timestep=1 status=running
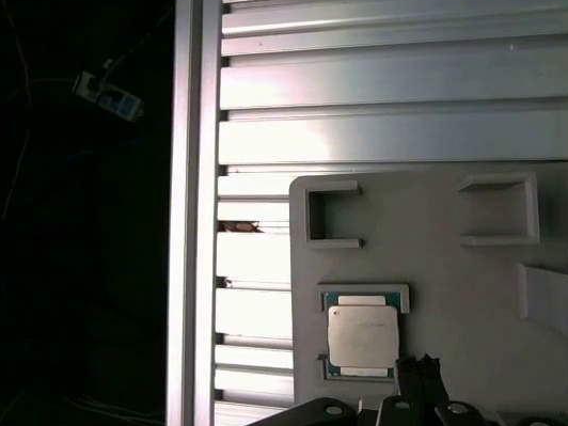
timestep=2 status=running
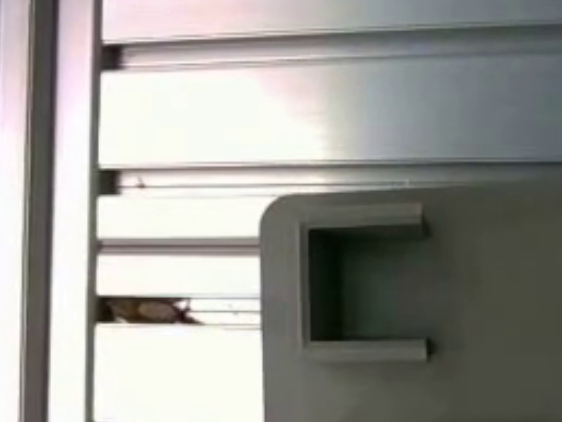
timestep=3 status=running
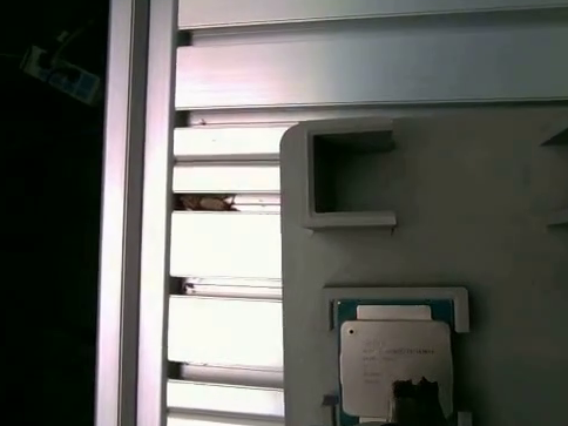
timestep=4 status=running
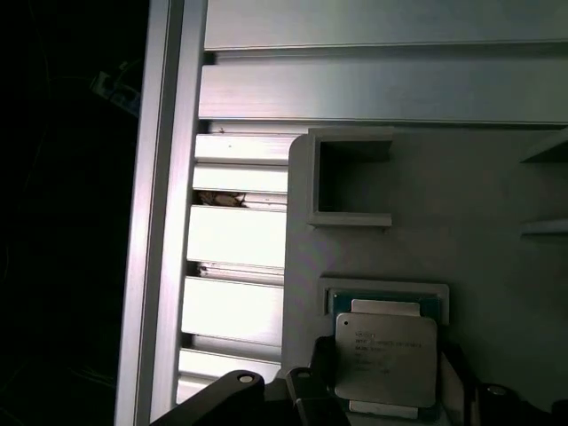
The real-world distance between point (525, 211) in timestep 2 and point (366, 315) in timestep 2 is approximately 5.2 cm.
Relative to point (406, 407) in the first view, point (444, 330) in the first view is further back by 14.6 cm.
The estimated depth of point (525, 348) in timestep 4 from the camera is 14.4 cm.
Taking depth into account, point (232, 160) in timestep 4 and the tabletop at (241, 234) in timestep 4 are 3.9 cm apart.
